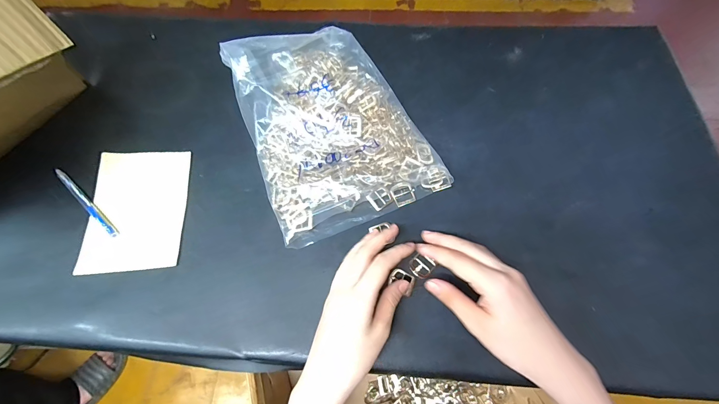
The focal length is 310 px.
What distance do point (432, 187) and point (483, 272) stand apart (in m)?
0.130

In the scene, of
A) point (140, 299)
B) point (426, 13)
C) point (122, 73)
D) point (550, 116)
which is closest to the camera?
point (140, 299)

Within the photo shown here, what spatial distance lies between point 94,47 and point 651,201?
0.798 meters

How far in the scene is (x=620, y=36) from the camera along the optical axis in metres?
0.461

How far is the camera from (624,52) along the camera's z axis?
440 millimetres

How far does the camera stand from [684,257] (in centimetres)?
33.5

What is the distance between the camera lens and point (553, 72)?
1.445ft

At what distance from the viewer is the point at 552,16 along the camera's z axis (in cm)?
156.1

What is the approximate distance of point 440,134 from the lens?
1.315ft

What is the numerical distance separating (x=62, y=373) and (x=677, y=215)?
122.9cm

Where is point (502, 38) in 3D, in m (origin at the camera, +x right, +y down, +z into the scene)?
(0.215, -0.246, 0.466)

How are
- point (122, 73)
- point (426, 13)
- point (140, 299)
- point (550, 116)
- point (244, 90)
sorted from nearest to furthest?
point (140, 299)
point (244, 90)
point (550, 116)
point (122, 73)
point (426, 13)

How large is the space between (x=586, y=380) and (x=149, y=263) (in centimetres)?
43.4

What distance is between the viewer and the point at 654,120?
0.387 meters

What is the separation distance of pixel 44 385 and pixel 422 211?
0.982 meters

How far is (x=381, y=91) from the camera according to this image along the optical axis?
0.420m

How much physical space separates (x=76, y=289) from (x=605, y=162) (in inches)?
24.40

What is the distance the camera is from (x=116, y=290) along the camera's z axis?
330 millimetres

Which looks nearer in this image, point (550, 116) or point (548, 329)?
point (548, 329)

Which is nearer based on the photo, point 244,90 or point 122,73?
point 244,90

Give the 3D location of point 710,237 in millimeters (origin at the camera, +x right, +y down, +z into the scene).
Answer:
(383, 38, 339)

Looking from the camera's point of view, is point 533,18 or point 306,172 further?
point 533,18

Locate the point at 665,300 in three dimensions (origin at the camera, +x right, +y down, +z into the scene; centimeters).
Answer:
(31.7, 10.2, 32.1)
